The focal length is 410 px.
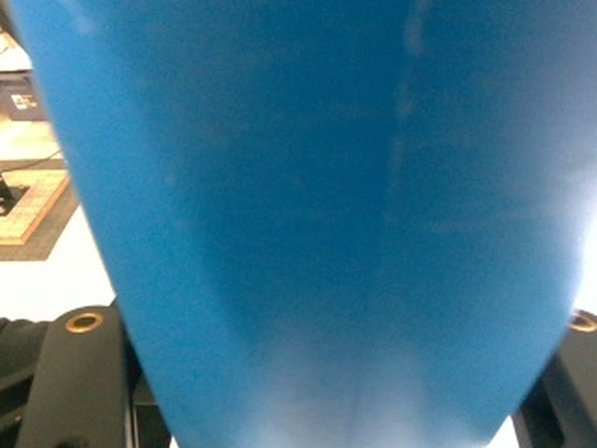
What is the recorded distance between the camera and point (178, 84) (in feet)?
0.12

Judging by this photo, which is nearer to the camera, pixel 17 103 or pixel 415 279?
pixel 415 279

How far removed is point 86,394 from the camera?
0.06 m

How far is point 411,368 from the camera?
60 mm

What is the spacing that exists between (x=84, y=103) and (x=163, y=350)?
3.8 cm

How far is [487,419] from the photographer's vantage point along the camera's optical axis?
2.97 inches

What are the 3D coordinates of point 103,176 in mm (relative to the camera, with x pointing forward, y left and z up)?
(42, 21, 5)

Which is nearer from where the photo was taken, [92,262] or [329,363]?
[329,363]

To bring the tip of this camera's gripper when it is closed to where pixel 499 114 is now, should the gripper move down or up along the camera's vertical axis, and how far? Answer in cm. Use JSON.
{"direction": "up", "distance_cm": 1.7}

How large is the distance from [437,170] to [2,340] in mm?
427

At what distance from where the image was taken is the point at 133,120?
3.8 cm

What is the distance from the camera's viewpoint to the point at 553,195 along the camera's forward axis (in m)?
0.04

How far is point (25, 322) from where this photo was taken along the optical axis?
14.67 inches

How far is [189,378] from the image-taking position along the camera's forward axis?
63 millimetres

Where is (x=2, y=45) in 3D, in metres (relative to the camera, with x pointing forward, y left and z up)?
(2.737, 2.123, 1.281)

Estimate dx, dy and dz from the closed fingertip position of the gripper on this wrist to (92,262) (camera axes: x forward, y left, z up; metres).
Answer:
(1.220, 0.704, -0.125)

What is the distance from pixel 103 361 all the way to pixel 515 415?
0.249 feet

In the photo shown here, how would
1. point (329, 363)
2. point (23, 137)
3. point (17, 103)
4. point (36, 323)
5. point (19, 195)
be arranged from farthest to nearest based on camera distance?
point (17, 103) → point (23, 137) → point (19, 195) → point (36, 323) → point (329, 363)

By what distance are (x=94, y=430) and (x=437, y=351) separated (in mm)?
49

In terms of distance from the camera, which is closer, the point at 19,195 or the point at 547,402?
the point at 547,402

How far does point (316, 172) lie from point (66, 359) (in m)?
0.06

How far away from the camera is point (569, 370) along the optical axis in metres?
0.07

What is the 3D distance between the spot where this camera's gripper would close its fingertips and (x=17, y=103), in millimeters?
2991

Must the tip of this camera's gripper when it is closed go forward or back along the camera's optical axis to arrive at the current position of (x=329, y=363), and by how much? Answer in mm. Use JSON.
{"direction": "back", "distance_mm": 55}

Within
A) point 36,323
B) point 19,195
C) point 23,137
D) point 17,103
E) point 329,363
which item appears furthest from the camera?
point 17,103

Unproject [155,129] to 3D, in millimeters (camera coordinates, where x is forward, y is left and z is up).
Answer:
(38, 14, 9)
